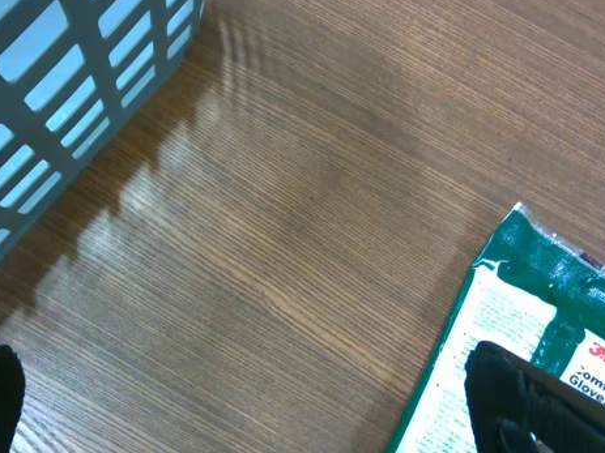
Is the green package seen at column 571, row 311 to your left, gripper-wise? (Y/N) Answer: N
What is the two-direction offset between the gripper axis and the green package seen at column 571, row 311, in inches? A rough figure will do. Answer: 8 to the right; 4 down
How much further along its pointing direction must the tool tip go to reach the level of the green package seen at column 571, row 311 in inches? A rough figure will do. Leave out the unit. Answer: 5
